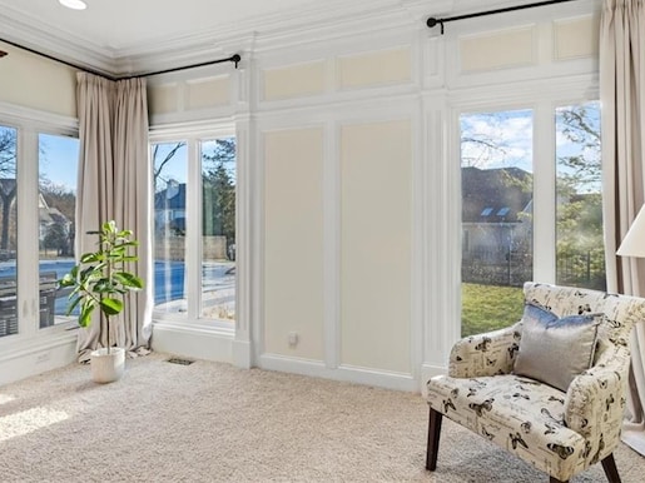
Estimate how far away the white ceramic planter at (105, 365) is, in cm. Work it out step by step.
Edge pixels: (106, 347), (106, 383)
Real size ≈ 27.0 cm
Size in pixels = 383 - 347 = 36 px
Focal length ≈ 480 px
Depth = focal length * real size / size in pixels = 480 * 27.0 / 36 = 360.0 cm
